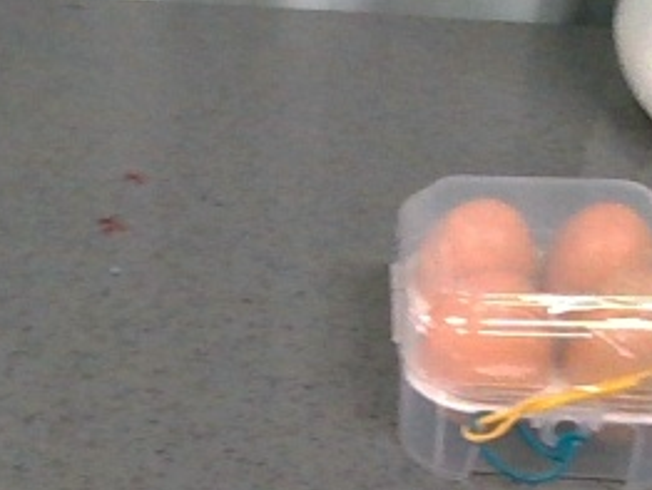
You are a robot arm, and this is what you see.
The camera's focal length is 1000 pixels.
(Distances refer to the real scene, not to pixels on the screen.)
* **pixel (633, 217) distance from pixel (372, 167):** 19cm
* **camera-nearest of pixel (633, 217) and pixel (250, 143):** pixel (633, 217)
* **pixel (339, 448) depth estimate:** 33cm
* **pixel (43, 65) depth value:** 63cm
